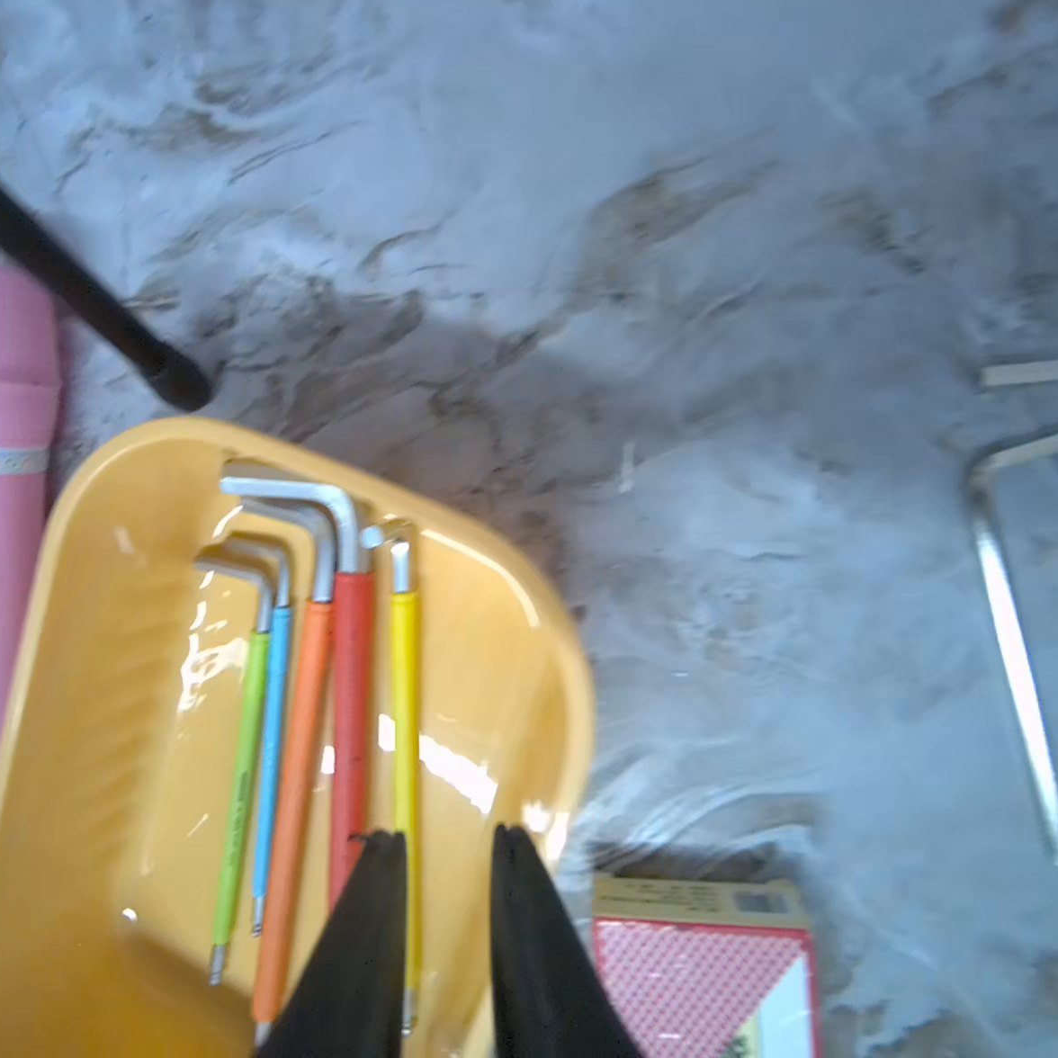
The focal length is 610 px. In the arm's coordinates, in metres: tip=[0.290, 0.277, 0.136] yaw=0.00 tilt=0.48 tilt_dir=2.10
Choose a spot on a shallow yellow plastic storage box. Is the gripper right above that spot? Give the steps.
Shallow yellow plastic storage box: at (94, 891)
Spot straight below the gripper: (541, 658)
Error right in the picture: about -0.170 m
Error up in the picture: about -0.094 m
Picture right, in the arm's axes = (cos(yaw), sin(yaw)) = (cos(0.00), sin(0.00)) = (1.000, 0.000)
Picture up, in the arm's axes = (-sin(yaw), cos(yaw)) = (0.000, 1.000)
Move = error right * picture right + error up * picture up = -0.170 * (1.000, 0.000) + (-0.094) * (0.000, 1.000) = (-0.170, -0.094) m
Target = tip + move = (0.290, 0.277) + (-0.170, -0.094) = (0.120, 0.183) m
Length of the move = sqrt((-0.170)^2 + (-0.094)^2) = 0.194 m
Lined up (within 0.02 m)? 0.194 >= 0.02, so no
